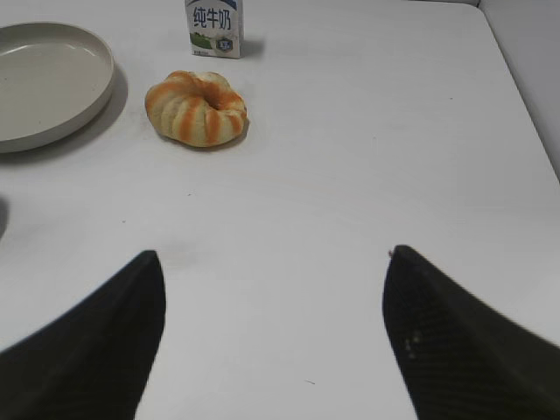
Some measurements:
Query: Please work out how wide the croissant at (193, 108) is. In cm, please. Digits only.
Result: 10
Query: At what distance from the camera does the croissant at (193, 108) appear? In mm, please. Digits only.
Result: 406
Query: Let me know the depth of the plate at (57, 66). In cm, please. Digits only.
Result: 50
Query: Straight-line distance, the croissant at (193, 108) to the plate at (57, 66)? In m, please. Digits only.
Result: 0.21
